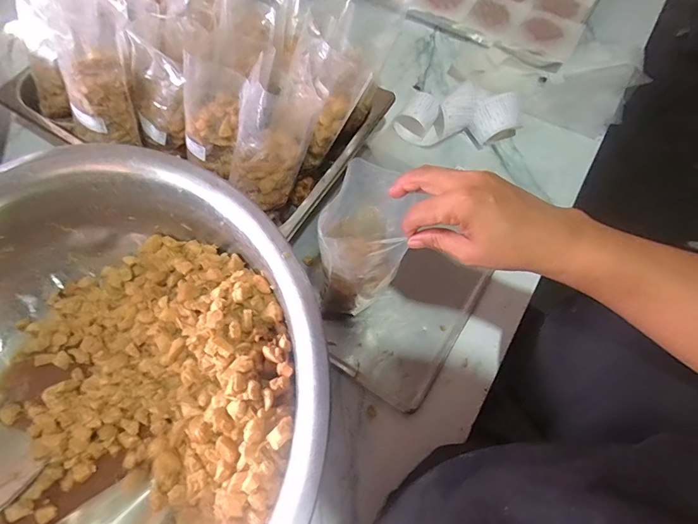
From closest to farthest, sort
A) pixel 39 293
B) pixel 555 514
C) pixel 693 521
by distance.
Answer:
pixel 693 521 → pixel 555 514 → pixel 39 293

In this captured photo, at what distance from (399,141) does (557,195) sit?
268 mm

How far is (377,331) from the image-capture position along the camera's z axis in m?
0.556

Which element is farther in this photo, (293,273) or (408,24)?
(408,24)

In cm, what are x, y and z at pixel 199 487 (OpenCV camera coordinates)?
(-15.0, 22.6, 40.2)

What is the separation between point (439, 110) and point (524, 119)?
0.521ft

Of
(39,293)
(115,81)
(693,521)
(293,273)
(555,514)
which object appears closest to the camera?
(693,521)

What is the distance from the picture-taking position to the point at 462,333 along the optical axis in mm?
553

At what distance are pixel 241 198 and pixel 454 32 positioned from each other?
57.6 cm

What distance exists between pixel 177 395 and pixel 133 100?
386mm

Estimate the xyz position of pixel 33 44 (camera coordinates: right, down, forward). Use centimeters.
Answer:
(-43.5, -30.0, 55.5)

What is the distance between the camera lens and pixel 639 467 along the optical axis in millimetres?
223

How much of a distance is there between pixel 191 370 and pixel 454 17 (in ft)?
2.435

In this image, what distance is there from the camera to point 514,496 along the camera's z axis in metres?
0.247

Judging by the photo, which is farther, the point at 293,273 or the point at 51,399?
the point at 51,399

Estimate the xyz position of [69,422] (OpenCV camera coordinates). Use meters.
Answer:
(-0.341, 0.196, 0.490)

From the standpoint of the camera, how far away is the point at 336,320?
1.825 ft

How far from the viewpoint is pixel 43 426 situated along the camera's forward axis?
0.482 m

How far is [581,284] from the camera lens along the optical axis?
11.90 inches

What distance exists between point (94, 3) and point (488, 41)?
63.1 cm

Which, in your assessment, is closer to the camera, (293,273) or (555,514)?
(555,514)

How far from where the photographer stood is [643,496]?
19.9 cm

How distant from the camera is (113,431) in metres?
0.490
